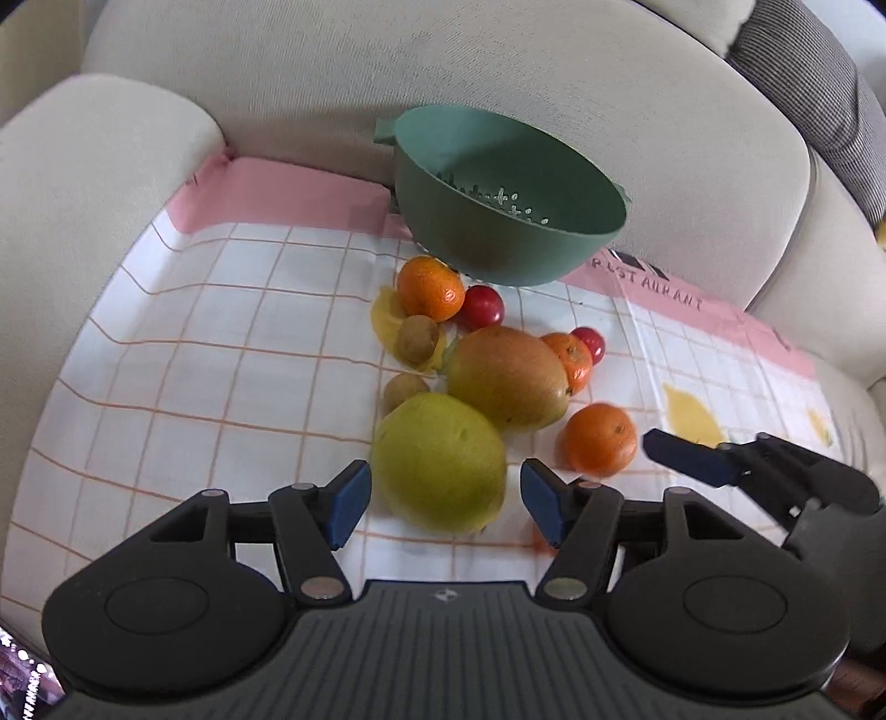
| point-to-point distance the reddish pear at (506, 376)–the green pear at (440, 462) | 6.4 cm. |
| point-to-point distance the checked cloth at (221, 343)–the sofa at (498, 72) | 33.3 cm. |
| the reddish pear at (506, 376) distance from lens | 21.3 cm. |
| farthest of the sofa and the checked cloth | The sofa. |
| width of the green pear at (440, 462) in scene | 6.3 cm. |
